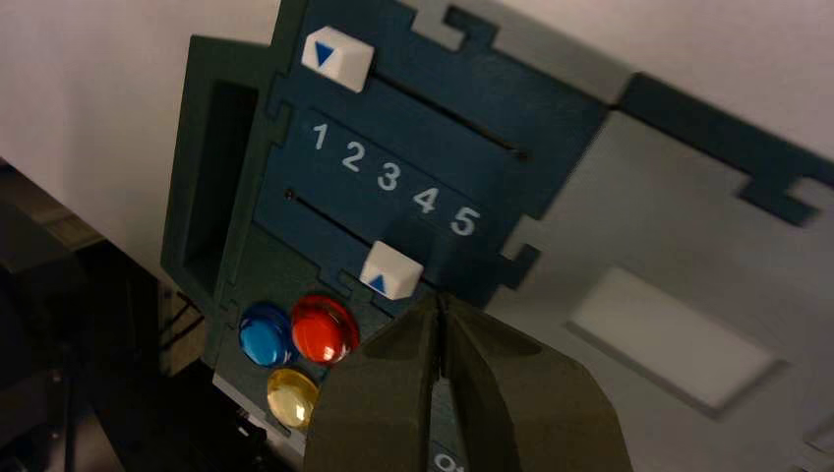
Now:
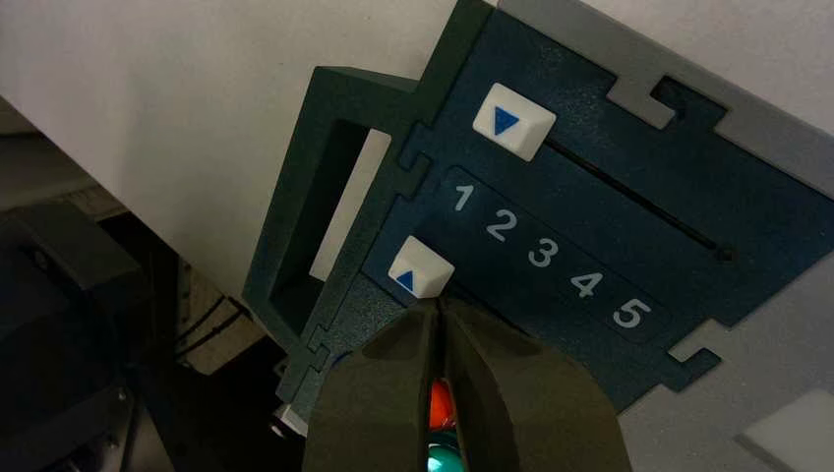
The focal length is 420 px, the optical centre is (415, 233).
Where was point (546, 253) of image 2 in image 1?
[391, 176]
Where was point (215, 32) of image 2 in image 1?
[141, 33]
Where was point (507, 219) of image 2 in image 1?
[357, 150]
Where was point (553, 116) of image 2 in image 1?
[372, 49]
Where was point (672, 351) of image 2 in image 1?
[502, 251]
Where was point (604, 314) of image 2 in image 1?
[444, 226]
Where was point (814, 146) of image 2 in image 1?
[565, 50]
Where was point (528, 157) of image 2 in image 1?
[359, 89]
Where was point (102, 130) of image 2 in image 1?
[46, 138]
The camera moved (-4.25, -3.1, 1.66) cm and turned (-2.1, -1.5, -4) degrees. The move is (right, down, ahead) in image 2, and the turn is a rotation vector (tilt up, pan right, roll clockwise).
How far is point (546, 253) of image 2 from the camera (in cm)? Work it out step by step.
In image 1: (391, 176)
Lens distortion: small
With the camera's turn undone = (391, 176) rotated by (2.1, 1.5, 4) degrees = (406, 159)
Shift in x = 406 - 546 = -140 px
Pixels from centre = 406 - 415 = -9 px
Depth = (focal length * move right - pixels from centre * move ahead) / shift = (420 * (-4.25) - (-9) * 1.66) / (-140) = (-1785 - (-14.94)) / (-140) = -1770.06 / (-140) = 12.6 cm
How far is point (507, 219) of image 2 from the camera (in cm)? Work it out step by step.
In image 1: (357, 150)
Lens distortion: small
With the camera's turn undone = (357, 150) rotated by (2.1, 1.5, 4) degrees = (374, 131)
Shift in x = 374 - 507 = -133 px
Pixels from centre = 374 - 415 = -41 px
Depth = (focal length * move right - pixels from centre * move ahead) / shift = (420 * (-4.25) - (-41) * 1.66) / (-133) = (-1785 - (-68.06)) / (-133) = -1716.94 / (-133) = 12.9 cm
